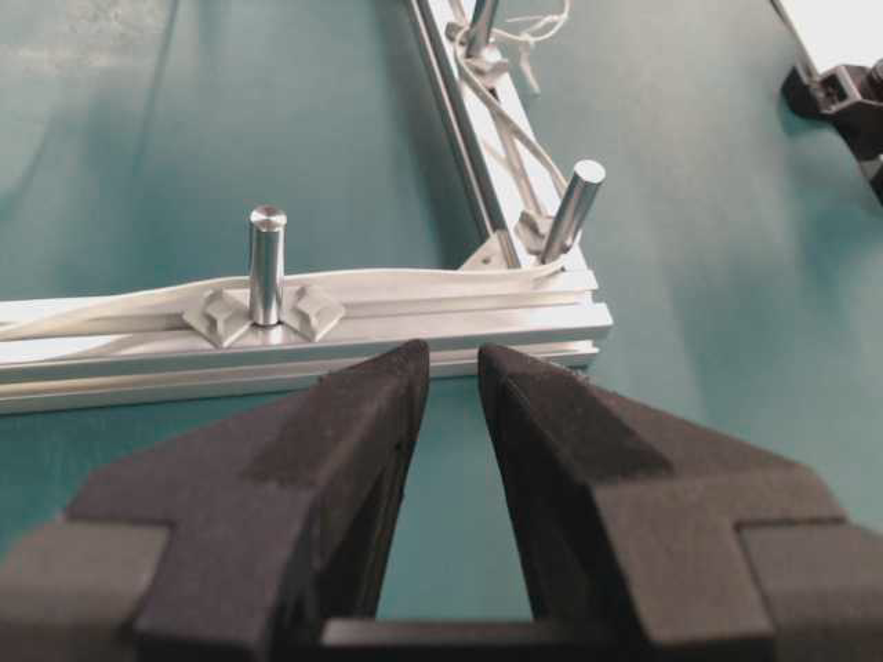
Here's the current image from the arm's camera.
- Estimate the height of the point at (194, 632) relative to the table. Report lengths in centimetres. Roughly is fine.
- Approximately 24 cm.
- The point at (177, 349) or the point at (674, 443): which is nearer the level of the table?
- The point at (177, 349).
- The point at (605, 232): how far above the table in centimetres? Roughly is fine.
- Approximately 0 cm.
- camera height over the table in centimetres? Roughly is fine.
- Approximately 30 cm.
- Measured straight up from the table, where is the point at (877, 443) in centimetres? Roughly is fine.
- Approximately 0 cm.
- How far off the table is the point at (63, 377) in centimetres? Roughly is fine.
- Approximately 2 cm.
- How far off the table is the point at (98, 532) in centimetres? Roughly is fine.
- Approximately 24 cm.
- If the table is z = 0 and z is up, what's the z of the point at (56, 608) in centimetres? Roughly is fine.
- Approximately 24 cm.
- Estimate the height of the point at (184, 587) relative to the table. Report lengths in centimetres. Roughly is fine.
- Approximately 24 cm.
